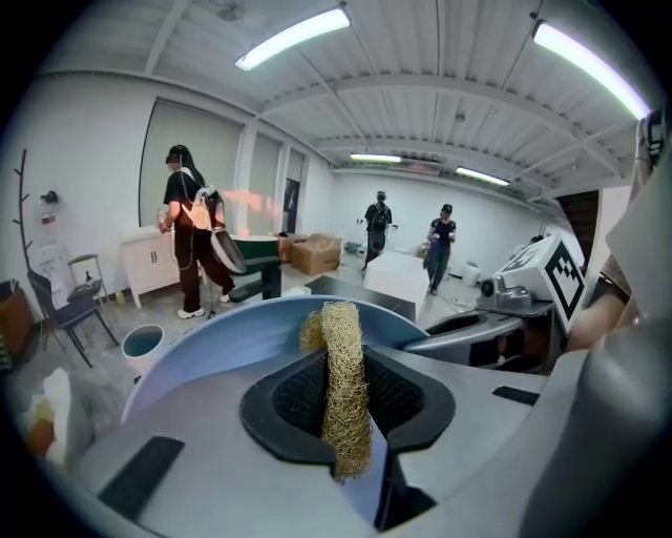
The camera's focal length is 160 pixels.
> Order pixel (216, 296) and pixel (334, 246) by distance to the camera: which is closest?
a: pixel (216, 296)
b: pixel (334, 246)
a
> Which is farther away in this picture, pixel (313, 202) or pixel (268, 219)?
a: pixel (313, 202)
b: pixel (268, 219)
a
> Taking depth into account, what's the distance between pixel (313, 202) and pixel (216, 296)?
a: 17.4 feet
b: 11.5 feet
b
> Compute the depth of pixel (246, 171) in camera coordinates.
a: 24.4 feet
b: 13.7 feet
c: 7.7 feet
c
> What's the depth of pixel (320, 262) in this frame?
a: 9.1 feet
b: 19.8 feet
a
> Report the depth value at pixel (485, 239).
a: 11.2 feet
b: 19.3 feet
a
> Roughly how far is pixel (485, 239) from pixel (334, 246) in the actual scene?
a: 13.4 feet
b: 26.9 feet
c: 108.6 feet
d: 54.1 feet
a
